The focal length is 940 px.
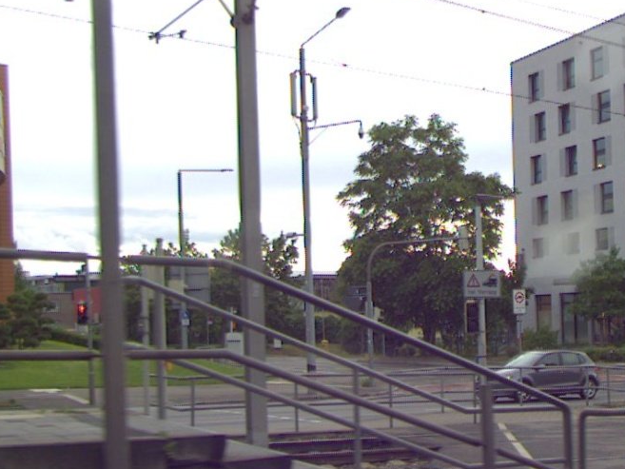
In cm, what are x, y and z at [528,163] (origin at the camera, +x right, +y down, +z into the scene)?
(1566, -491, 6736)

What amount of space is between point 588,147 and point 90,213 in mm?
59996

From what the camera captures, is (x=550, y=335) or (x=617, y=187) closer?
(x=550, y=335)

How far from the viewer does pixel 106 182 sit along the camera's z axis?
4.82 meters

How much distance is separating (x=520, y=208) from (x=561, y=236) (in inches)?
199

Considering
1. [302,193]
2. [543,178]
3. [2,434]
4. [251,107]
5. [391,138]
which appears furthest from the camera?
[543,178]

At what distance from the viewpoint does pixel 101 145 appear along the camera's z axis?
4.85 meters

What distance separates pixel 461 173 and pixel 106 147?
50909 millimetres

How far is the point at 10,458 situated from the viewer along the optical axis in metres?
4.55

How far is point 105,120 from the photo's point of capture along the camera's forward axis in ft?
15.3

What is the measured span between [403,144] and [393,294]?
842 centimetres

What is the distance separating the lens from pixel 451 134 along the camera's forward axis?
57288mm

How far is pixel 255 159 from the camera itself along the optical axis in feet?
37.6

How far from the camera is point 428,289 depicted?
5300cm

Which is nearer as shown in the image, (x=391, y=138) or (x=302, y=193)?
(x=302, y=193)

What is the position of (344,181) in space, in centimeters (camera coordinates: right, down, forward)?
(205, -298, 5637)

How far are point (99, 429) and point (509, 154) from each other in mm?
66591

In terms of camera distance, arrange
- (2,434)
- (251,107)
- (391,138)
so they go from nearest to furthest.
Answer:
(2,434)
(251,107)
(391,138)

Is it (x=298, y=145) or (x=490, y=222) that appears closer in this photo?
(x=298, y=145)

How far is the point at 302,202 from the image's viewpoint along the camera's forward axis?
31062mm

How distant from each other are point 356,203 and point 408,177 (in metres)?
4.50

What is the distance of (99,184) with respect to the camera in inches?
189

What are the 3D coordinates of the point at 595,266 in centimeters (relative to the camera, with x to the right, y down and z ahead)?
(1548, 166, 5018)
